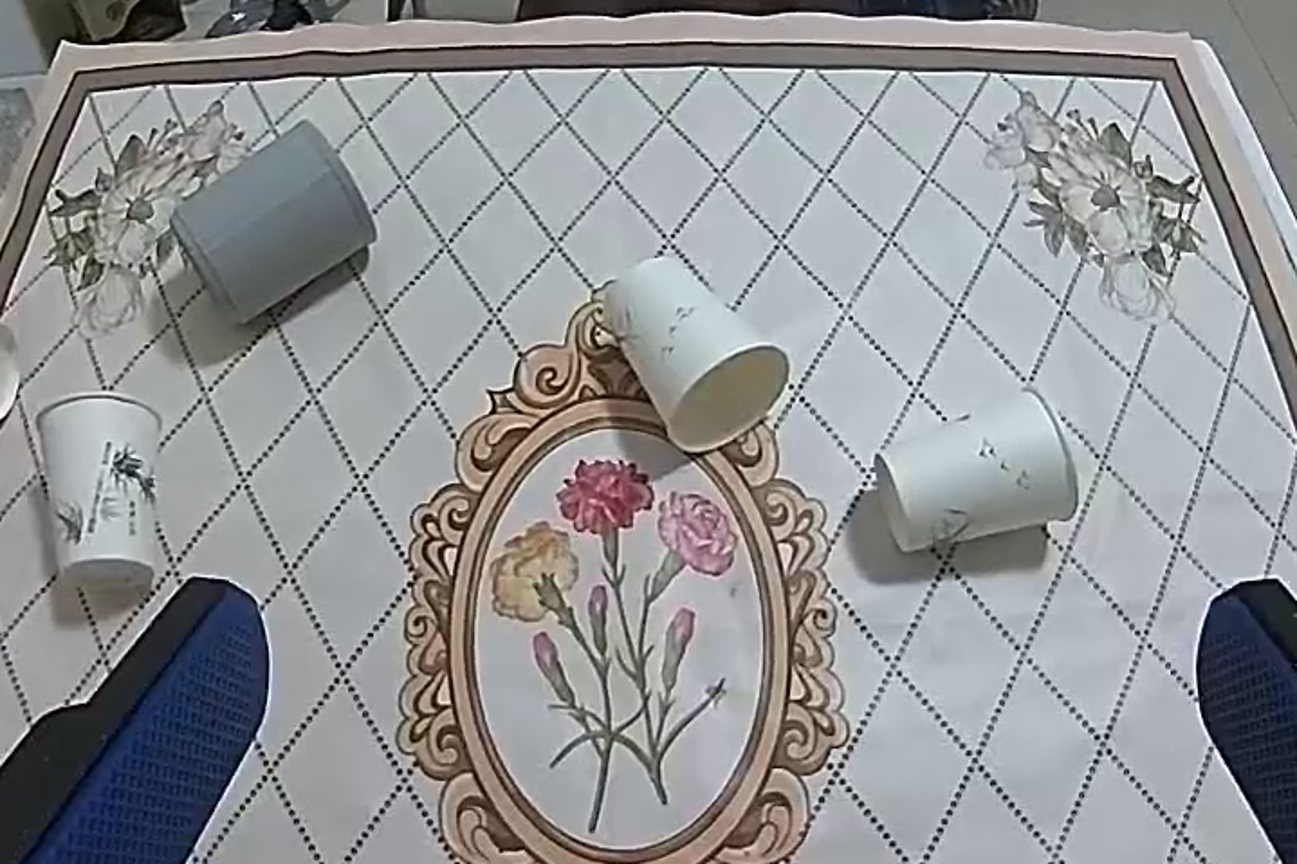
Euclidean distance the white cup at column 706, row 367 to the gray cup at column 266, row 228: 0.262 m
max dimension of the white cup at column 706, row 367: 0.105 m
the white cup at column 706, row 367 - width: 0.059 m
